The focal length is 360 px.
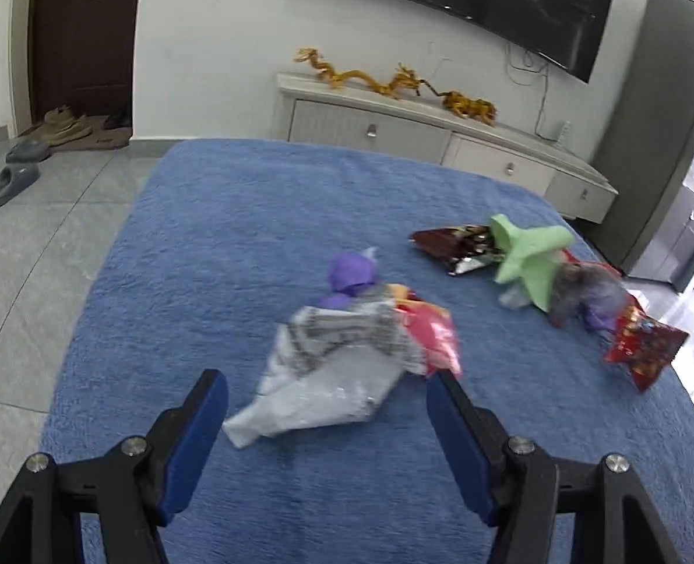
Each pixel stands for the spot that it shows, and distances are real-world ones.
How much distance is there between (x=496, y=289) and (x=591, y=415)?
146 mm

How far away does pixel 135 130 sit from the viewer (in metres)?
1.199

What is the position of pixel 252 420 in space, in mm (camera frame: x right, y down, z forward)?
(-43, 64, 153)

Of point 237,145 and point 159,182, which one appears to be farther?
point 237,145

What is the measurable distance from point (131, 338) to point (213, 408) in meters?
0.128

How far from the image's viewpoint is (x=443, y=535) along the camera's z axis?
0.472ft

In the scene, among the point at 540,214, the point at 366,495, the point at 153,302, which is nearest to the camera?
the point at 366,495

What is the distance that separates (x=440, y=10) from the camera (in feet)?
3.454

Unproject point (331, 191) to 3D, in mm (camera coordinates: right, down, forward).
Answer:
(-16, -94, 367)

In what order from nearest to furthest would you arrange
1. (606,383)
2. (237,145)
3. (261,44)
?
(606,383), (237,145), (261,44)

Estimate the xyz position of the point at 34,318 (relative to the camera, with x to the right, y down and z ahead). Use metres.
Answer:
(-0.762, 0.092, 0.623)

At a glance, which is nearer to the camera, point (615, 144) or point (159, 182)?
point (159, 182)

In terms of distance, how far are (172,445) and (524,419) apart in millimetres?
220

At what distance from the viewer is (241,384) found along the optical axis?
0.186 metres

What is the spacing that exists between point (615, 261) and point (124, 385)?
2.188m

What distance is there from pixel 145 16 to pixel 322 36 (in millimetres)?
689

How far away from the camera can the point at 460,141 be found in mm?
1229

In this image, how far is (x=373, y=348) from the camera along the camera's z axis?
17.3 centimetres

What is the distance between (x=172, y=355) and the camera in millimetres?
186

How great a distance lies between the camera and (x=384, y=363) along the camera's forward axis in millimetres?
177

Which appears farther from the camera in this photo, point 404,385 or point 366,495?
point 404,385

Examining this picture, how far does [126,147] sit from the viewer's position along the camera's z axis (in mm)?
1326

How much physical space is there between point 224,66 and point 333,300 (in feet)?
4.265
